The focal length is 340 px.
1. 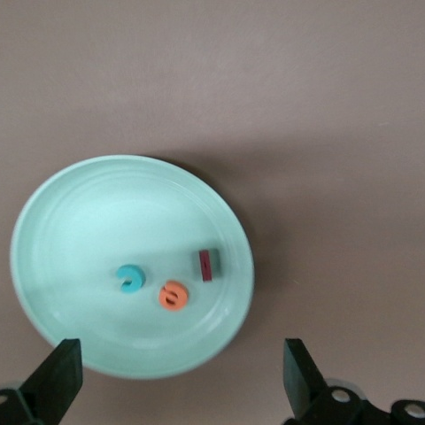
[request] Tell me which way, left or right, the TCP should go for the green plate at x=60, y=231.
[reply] Left
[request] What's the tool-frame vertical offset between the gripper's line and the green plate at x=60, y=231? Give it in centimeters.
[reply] Up: 3.9 cm
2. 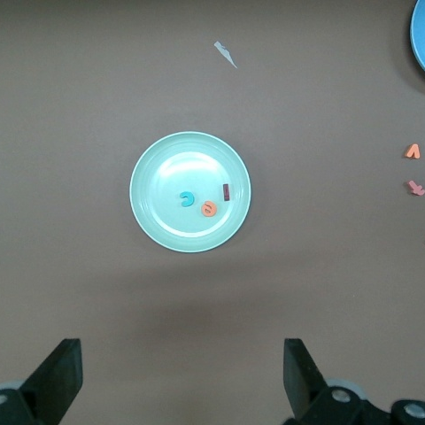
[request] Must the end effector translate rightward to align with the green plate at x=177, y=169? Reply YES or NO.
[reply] NO
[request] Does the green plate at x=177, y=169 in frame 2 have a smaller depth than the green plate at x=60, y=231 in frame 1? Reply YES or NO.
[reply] NO
